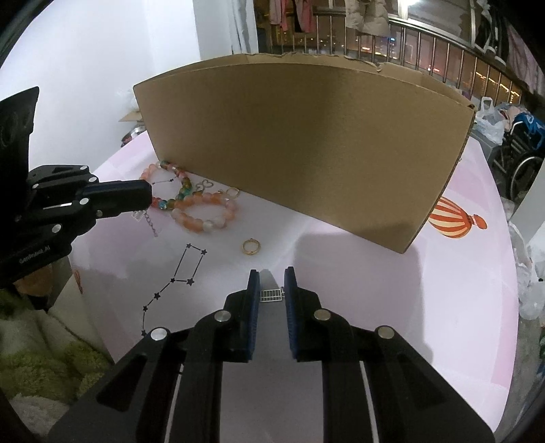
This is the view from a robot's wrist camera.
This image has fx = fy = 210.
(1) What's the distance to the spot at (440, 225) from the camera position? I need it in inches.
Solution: 5.7
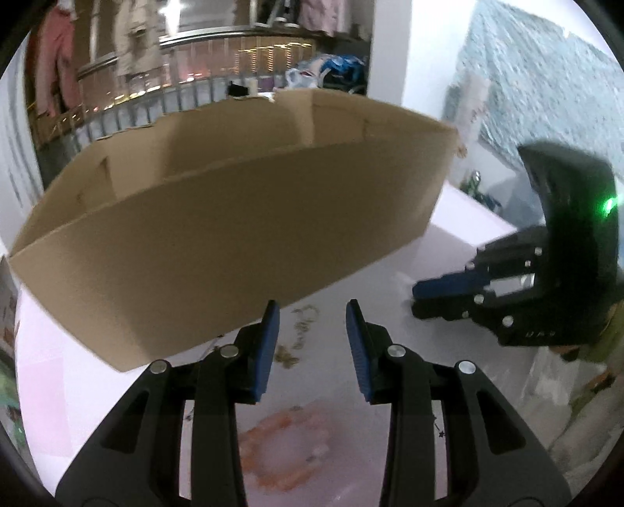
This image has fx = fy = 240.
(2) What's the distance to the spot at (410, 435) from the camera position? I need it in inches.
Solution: 1.7
